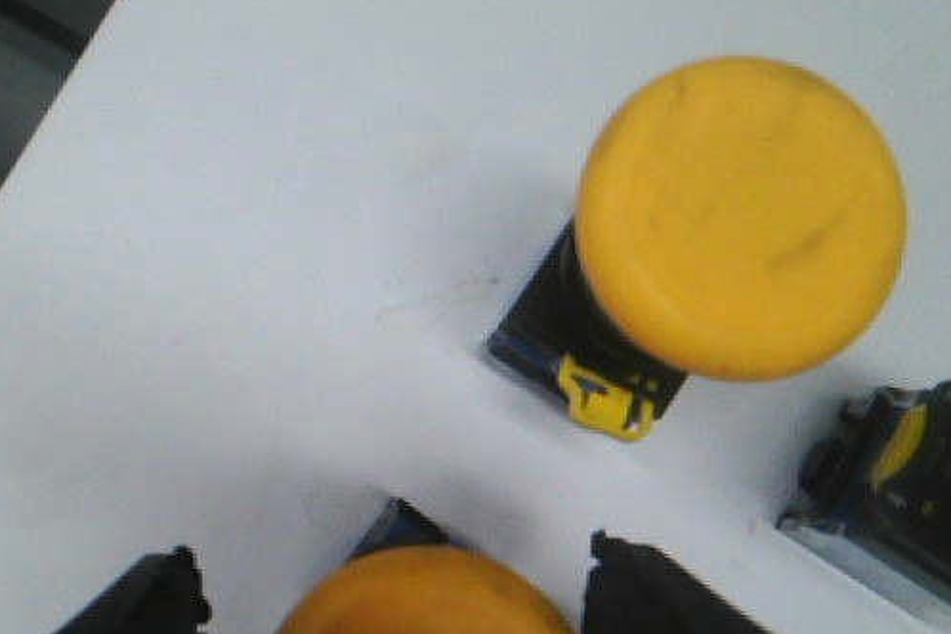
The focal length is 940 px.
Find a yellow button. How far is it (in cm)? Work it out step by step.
Pixel: (743, 212)
Edge pixels: (575, 218), (904, 218)
Size in pixels = 904 − 575 = 329 px
Physical size ≈ 3.8 cm
Distance from the camera = focal length × physical size ÷ size in pixels = 940 × 3.8 ÷ 329 = 10.9 cm
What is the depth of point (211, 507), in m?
0.176
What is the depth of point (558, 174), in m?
0.188
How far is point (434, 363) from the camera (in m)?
0.182
